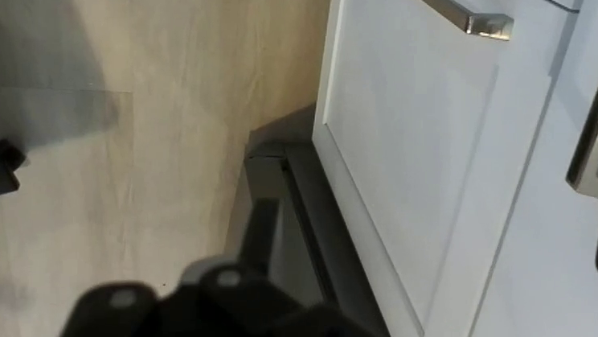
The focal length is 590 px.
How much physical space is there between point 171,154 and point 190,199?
0.354 feet

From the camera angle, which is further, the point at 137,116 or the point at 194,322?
the point at 137,116

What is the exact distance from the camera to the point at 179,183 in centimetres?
112.5

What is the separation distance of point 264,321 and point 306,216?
0.787 meters

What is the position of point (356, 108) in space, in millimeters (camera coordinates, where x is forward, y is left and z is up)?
(779, -77, 80)

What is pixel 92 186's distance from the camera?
109.6cm

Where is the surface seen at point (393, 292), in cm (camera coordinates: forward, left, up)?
(63.8, -10.3, -13.4)

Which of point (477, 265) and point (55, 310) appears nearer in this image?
point (477, 265)

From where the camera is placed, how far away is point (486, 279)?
43.8 centimetres

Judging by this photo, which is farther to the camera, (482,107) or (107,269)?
(107,269)

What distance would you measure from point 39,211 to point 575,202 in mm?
996

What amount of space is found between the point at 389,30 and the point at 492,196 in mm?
284

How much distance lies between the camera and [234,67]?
102.5 cm

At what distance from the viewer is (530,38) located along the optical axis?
14.72 inches

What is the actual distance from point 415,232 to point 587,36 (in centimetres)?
29.3

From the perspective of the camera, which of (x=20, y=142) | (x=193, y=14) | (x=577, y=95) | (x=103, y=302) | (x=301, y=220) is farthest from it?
(x=20, y=142)

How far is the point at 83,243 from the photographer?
1156 millimetres

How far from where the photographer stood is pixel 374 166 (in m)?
0.702

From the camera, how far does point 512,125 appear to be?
15.67 inches

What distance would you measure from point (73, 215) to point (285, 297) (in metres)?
1.093

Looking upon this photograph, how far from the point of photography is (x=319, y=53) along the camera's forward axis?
1042 mm

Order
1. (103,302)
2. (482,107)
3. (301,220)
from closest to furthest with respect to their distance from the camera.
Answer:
(103,302) < (482,107) < (301,220)

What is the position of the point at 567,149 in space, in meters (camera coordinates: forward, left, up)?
(0.339, -0.158, 0.011)
